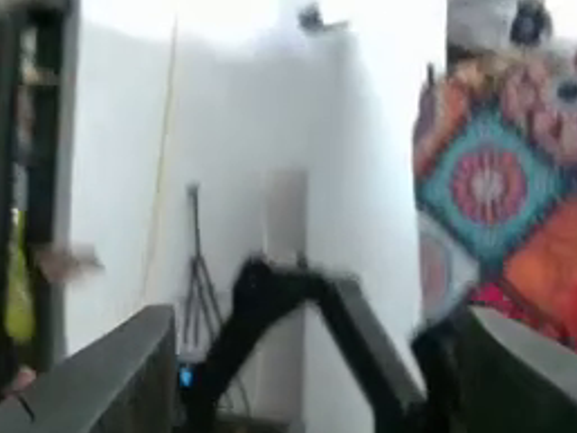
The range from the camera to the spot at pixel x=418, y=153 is 2.23 m.
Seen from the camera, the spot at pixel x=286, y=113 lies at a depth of 3.80 m.
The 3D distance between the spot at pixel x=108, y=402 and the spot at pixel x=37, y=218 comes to 3.66 m.
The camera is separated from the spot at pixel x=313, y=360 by 3.57 m.
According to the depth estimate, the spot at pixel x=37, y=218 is 3.53 m from the camera.
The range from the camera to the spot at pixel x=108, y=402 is 0.07 m.
